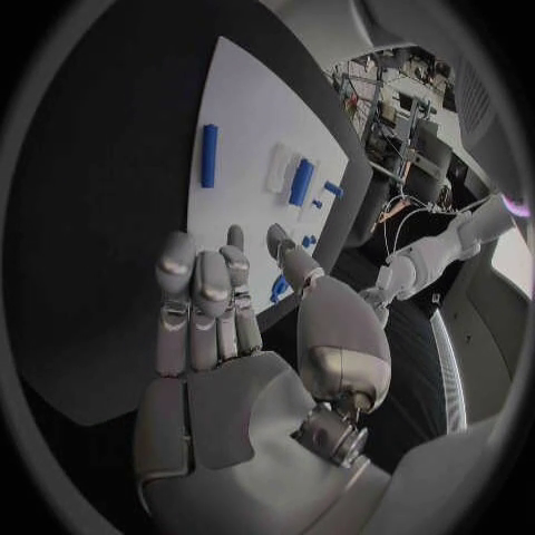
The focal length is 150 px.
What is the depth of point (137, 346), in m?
0.183
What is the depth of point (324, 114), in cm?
20.3
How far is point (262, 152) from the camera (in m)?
0.173
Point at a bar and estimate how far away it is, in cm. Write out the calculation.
Position in the image: (210, 156)
Endpoints: (207, 188), (211, 124)
Size in pixels = sqrt((211 - 207)^2 + (188 - 124)^2) = 64 px
Real size: about 5.0 cm
Depth = focal length * real size / size in pixels = 150 * 5.0 / 64 = 11.7 cm
